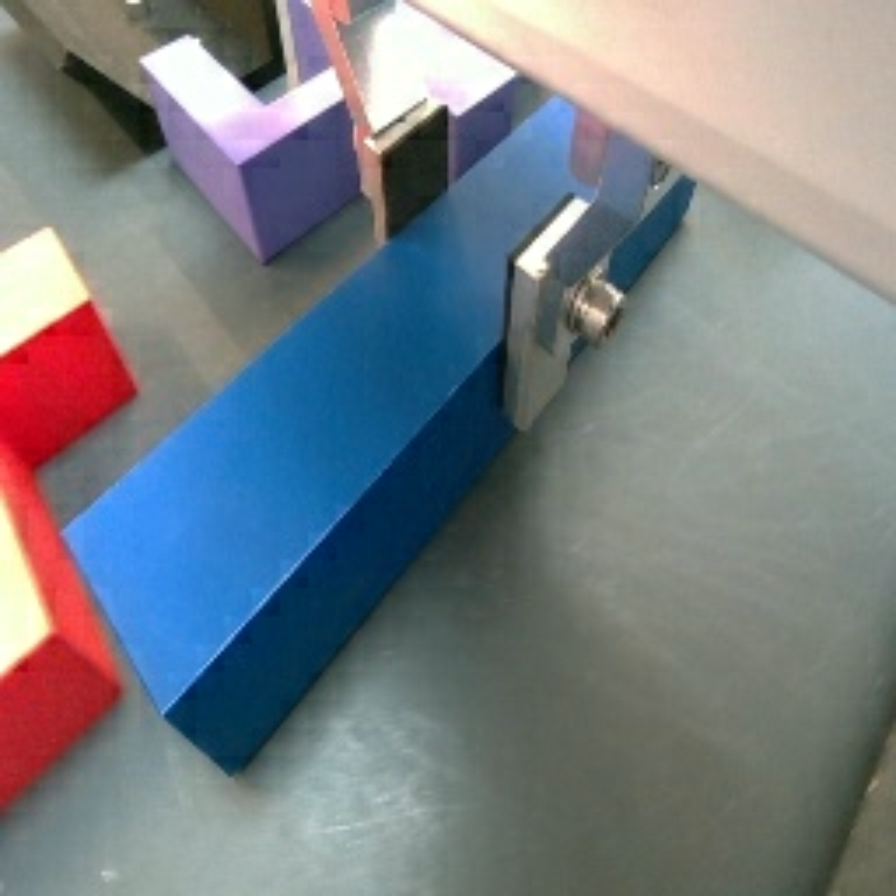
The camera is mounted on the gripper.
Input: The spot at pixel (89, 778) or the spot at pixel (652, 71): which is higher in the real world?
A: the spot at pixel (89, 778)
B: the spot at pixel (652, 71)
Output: B
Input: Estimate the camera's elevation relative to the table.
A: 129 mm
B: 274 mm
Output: A
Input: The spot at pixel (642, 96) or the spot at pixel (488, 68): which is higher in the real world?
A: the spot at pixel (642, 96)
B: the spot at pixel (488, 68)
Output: A
